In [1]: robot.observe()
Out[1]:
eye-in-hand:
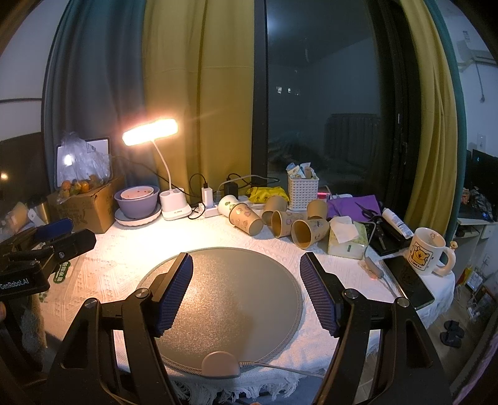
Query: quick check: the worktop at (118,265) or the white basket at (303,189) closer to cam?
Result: The worktop.
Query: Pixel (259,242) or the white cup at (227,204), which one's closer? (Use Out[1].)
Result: Pixel (259,242).
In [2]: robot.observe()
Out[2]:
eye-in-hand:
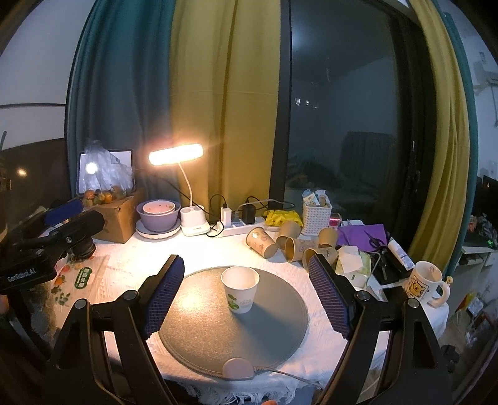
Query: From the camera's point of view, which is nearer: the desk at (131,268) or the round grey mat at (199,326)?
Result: The round grey mat.
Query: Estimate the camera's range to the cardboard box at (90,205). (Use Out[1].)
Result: Approximately 43.0 cm.
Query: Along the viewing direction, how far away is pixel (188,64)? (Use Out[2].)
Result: Approximately 47.8 cm.
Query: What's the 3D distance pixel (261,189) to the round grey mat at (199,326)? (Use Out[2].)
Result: Approximately 52.7 cm.
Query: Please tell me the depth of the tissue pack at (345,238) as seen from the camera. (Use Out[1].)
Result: Approximately 38.7 cm.
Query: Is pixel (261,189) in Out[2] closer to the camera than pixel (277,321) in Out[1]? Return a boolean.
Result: False
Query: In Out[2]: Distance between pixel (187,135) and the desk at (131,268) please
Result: Approximately 44.2 cm.
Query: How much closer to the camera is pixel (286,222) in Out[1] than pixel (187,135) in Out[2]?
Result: 10.6 cm.
